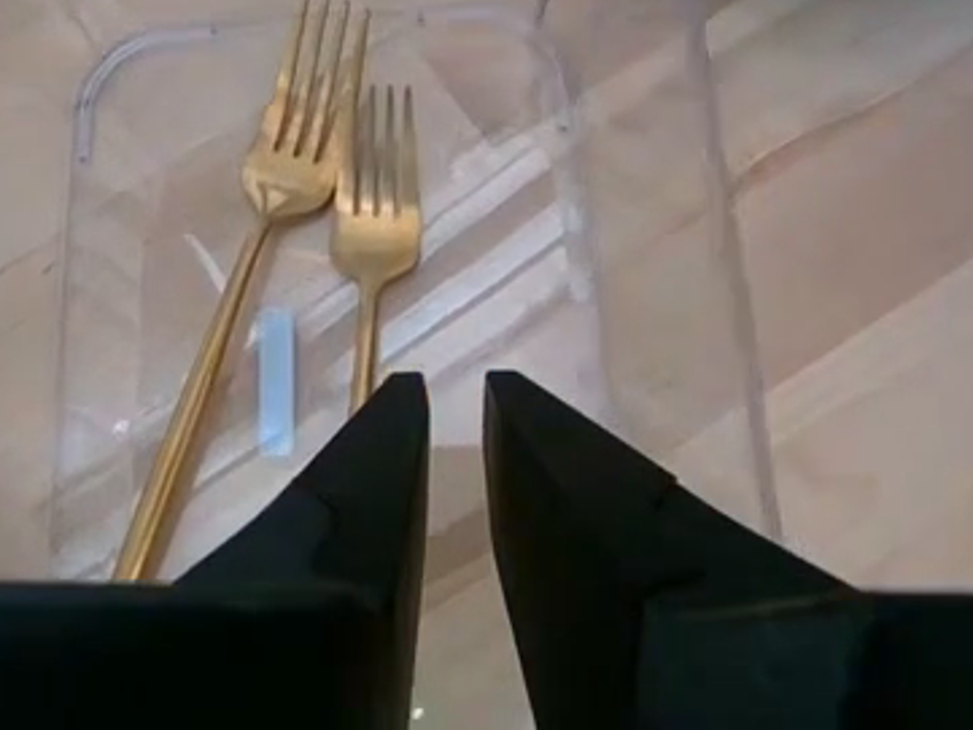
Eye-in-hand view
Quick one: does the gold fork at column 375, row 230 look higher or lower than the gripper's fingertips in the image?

higher

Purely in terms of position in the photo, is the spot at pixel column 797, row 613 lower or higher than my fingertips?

lower

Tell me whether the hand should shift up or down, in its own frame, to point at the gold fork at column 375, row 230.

down

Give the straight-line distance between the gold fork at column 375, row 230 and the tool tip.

13.3cm

